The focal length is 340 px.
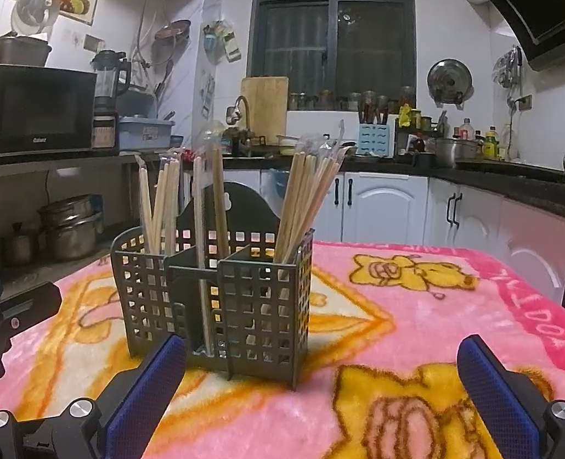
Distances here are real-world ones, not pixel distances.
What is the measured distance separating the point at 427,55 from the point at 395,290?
2.017m

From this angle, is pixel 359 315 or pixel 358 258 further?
pixel 358 258

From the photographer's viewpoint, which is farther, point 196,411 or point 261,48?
point 261,48

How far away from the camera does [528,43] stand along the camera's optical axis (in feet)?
3.517

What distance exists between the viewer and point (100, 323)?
14.23 inches

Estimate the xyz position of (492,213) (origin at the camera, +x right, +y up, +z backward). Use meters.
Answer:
(0.550, 0.047, -0.765)

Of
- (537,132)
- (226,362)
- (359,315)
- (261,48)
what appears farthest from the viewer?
(261,48)

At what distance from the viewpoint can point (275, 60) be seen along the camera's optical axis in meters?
2.243

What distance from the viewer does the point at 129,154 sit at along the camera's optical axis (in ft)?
4.357

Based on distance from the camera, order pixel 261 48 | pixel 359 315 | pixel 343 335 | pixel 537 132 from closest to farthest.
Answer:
pixel 343 335, pixel 359 315, pixel 537 132, pixel 261 48

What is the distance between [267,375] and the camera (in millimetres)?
270

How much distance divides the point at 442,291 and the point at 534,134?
144.8cm

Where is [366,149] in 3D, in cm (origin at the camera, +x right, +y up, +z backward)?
(51.6, 50.2, -201.6)

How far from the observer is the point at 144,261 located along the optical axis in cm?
27.5

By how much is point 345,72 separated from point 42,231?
2.005 metres

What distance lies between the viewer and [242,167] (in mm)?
1682

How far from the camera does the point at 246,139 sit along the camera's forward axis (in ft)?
6.680

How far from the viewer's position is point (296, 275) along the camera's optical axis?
0.804 feet

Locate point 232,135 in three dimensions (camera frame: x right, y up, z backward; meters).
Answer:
(-0.313, 0.569, -1.992)

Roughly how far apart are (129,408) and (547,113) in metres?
1.793

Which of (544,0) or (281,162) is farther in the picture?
(281,162)

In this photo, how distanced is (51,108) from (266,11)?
1954mm

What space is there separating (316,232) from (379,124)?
2.886 feet
